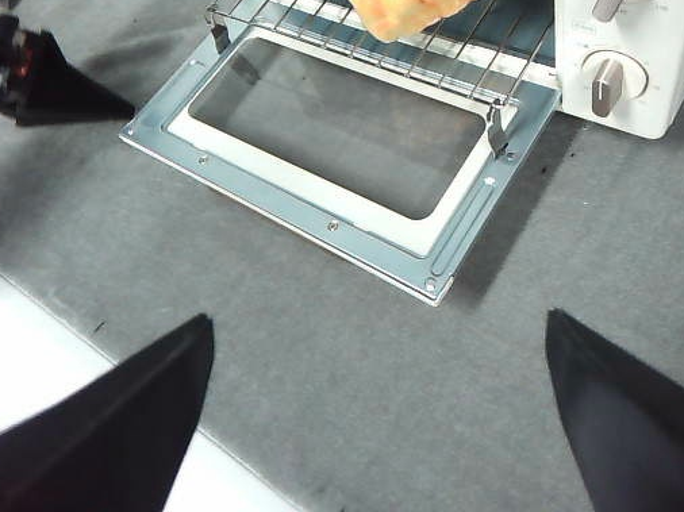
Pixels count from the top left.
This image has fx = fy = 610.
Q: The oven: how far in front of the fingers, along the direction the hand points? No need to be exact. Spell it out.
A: Thirty-four centimetres.
